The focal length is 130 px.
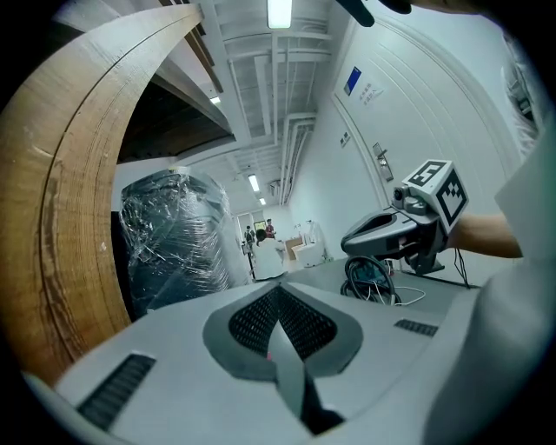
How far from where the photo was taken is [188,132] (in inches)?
47.00

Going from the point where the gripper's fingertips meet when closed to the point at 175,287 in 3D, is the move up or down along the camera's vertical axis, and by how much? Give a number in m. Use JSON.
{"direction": "down", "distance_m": 0.230}

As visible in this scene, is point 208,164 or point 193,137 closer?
point 193,137

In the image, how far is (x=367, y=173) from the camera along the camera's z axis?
1157mm

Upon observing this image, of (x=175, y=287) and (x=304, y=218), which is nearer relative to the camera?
(x=175, y=287)

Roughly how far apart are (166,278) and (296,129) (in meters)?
2.55

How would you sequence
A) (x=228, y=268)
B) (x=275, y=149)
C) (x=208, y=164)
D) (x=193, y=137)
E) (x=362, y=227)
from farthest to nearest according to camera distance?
(x=275, y=149) > (x=208, y=164) > (x=193, y=137) > (x=228, y=268) > (x=362, y=227)

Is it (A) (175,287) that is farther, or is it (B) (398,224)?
(A) (175,287)

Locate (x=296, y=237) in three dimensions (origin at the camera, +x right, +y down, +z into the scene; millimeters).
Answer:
(675, 635, 4524)

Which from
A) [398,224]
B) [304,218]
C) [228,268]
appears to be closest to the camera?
[398,224]

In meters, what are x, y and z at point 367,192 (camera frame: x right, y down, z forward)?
(0.973, -0.293, 1.229)

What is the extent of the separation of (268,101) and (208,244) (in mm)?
2066

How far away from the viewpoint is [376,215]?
19.1 centimetres

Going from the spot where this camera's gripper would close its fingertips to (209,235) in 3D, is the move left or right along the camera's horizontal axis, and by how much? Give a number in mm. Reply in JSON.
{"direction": "left", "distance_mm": 312}

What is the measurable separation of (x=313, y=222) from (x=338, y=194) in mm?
1741

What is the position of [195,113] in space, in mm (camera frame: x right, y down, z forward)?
(-682, -890, 804)

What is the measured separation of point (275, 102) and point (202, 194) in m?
1.73

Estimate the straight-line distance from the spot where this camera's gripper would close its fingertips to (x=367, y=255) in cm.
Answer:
11.6

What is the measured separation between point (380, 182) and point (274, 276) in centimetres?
176.6

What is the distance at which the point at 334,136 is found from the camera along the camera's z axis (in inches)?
59.12

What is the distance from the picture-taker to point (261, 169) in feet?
12.37

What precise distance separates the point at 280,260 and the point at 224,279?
1536 mm

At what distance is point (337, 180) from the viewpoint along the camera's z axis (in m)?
1.81

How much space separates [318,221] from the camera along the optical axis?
316.6 cm

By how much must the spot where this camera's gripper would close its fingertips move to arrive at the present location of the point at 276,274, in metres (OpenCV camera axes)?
(-0.019, 0.768, 1.765)

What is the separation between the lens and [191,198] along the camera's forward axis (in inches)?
20.72

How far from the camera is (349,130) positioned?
117.3 centimetres
